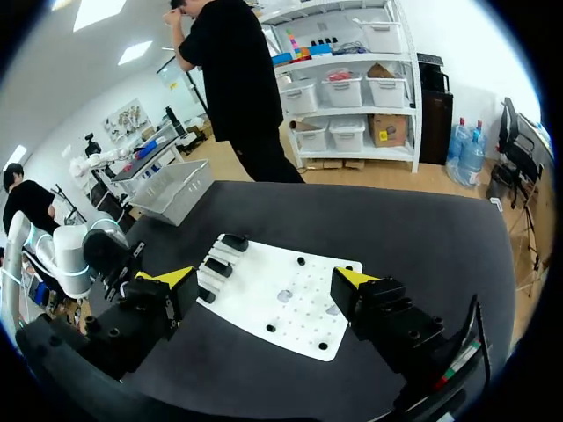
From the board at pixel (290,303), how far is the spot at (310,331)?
About 54 millimeters.
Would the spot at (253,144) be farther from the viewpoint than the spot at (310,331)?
Yes.
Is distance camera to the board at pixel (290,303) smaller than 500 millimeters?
Yes.
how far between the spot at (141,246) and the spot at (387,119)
About 1668 millimeters.
